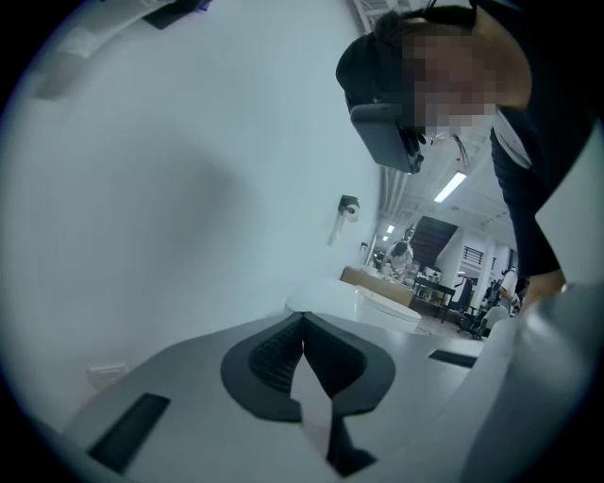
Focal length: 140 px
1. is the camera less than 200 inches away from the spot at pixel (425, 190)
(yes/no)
yes
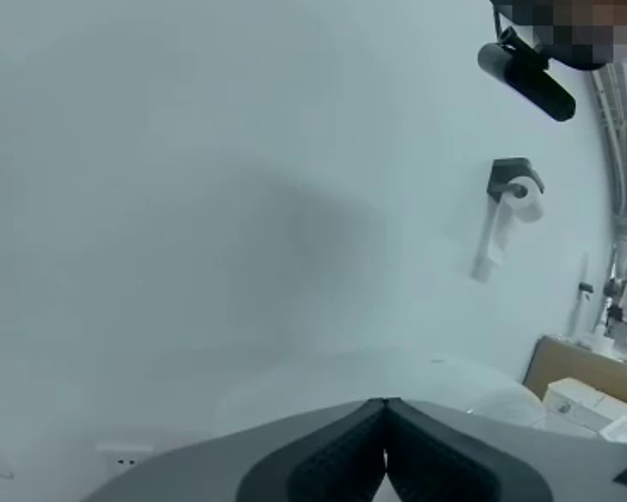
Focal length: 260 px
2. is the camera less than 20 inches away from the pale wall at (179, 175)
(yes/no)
yes
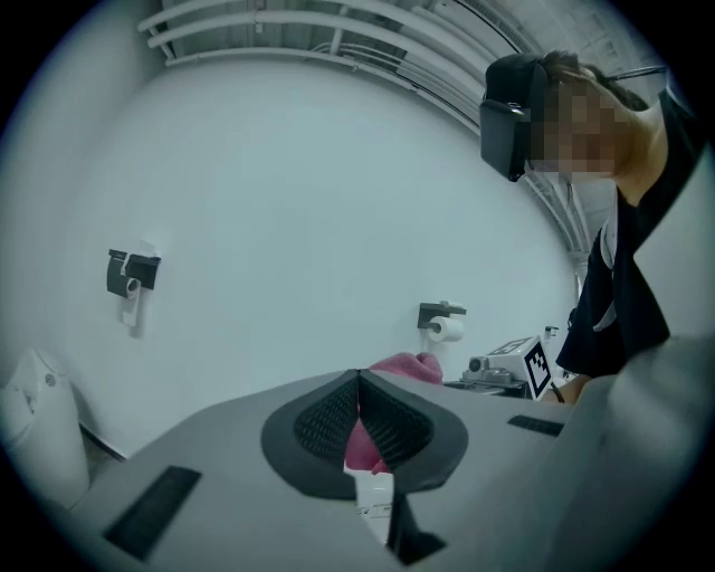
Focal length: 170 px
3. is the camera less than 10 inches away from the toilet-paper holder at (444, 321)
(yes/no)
no
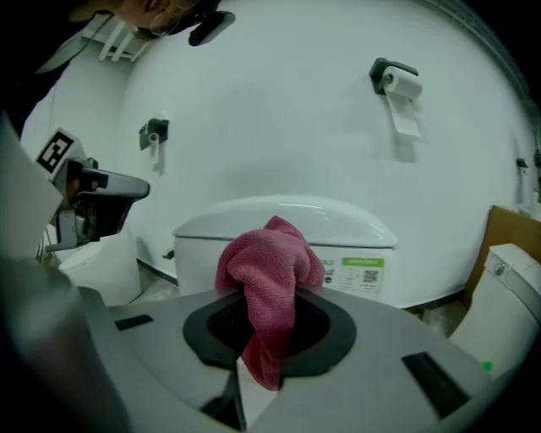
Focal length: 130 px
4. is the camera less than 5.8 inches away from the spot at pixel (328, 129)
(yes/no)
no
